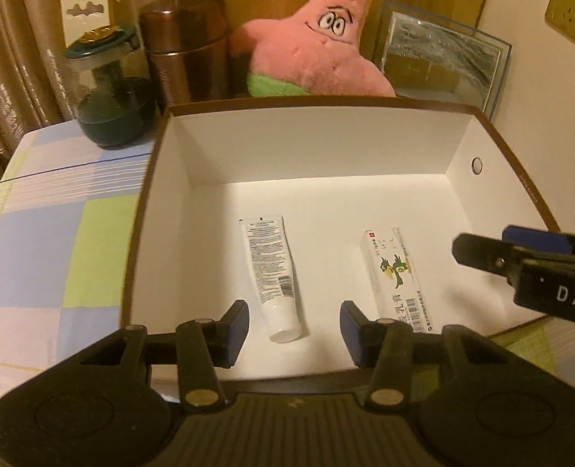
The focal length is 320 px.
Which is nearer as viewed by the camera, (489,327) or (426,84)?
(489,327)

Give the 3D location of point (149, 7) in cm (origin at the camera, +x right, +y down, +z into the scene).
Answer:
(-16.9, -27.2, 28.4)

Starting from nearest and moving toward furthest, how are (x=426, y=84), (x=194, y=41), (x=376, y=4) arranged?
(x=194, y=41), (x=376, y=4), (x=426, y=84)

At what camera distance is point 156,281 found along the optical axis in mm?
216

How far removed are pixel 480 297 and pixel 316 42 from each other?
0.35 m

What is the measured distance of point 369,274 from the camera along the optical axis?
11.76 inches

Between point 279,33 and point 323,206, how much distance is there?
22.8 cm

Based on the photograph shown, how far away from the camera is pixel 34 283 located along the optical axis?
27.9 centimetres

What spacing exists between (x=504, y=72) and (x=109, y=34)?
57.5 cm

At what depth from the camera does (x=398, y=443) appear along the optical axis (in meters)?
0.05

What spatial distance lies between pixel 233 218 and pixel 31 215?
0.963ft

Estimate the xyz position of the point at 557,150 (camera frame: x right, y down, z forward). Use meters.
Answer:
(0.389, -0.120, 0.321)

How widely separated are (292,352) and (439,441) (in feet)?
0.76

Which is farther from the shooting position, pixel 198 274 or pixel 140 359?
pixel 198 274

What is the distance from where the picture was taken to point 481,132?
0.30m

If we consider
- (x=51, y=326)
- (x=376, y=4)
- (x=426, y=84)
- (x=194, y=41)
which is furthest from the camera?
(x=426, y=84)

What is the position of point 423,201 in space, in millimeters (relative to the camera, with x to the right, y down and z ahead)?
(168, -39, 365)

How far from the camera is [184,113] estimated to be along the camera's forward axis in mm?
282

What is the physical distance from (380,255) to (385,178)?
0.13 meters

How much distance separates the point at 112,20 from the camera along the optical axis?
61.7cm

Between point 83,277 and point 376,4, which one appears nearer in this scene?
point 83,277

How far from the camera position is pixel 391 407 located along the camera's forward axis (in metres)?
0.06

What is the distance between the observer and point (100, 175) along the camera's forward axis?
374 millimetres
